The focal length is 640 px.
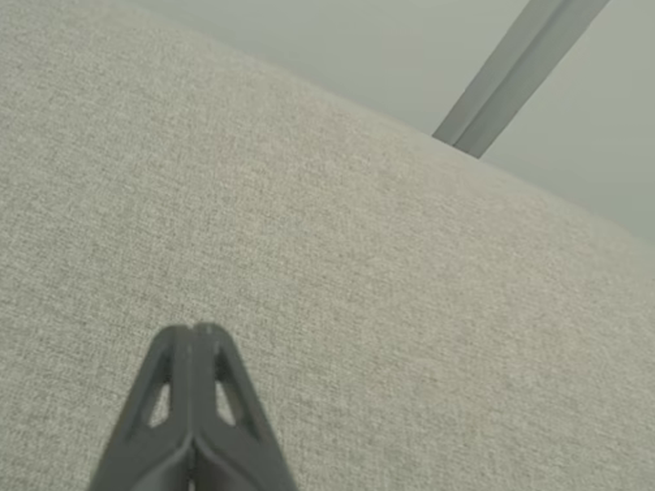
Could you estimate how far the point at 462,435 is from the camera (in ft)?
0.782

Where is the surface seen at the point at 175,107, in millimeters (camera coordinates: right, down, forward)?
(-74, -69, 313)

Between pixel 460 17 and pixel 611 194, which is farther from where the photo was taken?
pixel 611 194

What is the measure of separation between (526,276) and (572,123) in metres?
0.541

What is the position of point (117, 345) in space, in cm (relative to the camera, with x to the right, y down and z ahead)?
(-6.4, 3.0, 18.7)

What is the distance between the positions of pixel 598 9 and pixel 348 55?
25.7cm

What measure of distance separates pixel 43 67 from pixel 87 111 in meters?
0.038

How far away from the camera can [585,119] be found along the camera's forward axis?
83.9 centimetres

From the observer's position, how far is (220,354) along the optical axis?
0.309 ft

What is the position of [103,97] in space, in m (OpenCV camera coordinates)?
(-0.103, -0.071, 0.288)

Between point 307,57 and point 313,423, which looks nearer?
point 313,423

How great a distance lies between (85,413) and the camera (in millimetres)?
165

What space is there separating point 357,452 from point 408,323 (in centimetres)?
7.6

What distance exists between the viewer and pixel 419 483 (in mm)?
212

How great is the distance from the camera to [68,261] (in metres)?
0.202

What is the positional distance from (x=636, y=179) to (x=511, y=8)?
28.7 centimetres

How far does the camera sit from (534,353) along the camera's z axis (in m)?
0.300

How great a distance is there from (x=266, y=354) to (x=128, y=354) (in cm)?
5.0

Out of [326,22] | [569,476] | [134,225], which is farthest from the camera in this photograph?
[326,22]

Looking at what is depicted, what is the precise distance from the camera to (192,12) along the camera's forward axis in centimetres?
71.1

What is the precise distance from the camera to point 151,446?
7.3cm

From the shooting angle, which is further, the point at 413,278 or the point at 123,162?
the point at 413,278

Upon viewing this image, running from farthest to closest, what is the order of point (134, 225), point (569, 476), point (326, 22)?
point (326, 22) > point (569, 476) > point (134, 225)
